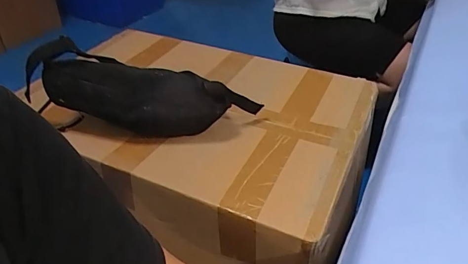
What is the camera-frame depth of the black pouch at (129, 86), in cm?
60.1
